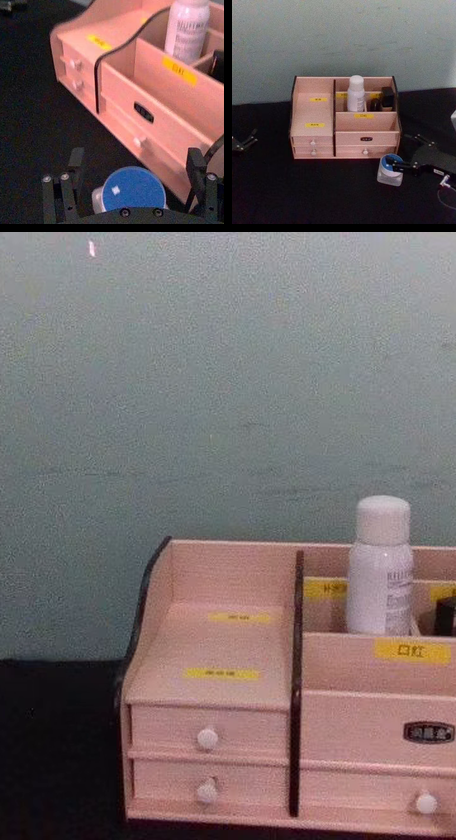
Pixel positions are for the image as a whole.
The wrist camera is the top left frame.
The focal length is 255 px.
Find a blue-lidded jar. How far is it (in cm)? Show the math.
Pixel: (129, 190)
Endpoints: (92, 191), (162, 186)
Size in the image = sqrt((162 - 92)^2 + (191 - 186)^2) = 70 px
Actual size ≈ 6.3 cm
Depth = focal length * actual size / size in the image = 255 * 6.3 / 70 = 22.9 cm
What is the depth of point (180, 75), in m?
0.289
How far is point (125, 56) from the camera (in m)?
0.330
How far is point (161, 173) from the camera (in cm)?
28.5
